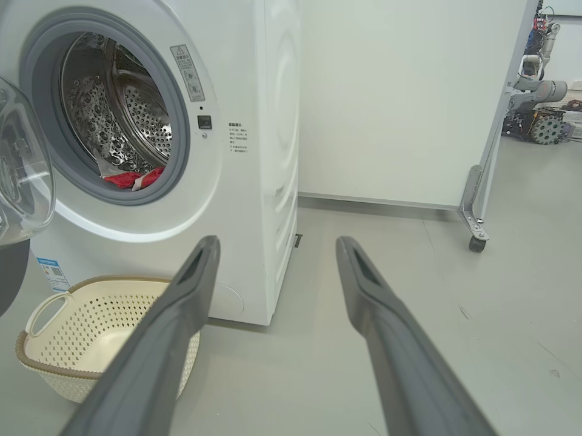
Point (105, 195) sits 571 millimetres from the camera.
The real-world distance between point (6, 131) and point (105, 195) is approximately 202 millimetres.
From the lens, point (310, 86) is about 950 millimetres away.
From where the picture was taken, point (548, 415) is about 531 millimetres away.
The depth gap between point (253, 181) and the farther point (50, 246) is 145 millimetres.
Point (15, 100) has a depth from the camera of 403 millimetres.
